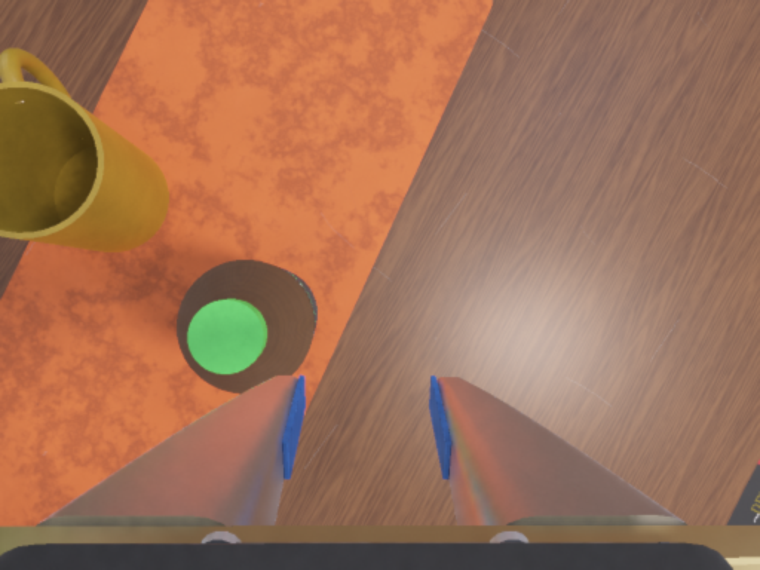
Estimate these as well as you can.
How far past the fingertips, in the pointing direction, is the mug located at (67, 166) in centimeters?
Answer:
26.6
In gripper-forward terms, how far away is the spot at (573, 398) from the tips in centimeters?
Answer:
24.4
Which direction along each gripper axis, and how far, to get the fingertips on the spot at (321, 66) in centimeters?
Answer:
3.5 left, 9.0 up, 31.1 forward
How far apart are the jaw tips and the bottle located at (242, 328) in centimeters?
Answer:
10.4
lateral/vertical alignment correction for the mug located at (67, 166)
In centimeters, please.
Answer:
21.2 left, 2.1 up
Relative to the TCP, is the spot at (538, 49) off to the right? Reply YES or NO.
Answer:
YES.
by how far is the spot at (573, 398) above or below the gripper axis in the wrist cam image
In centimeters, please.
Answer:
15.7 down
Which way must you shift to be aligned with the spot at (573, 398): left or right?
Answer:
right
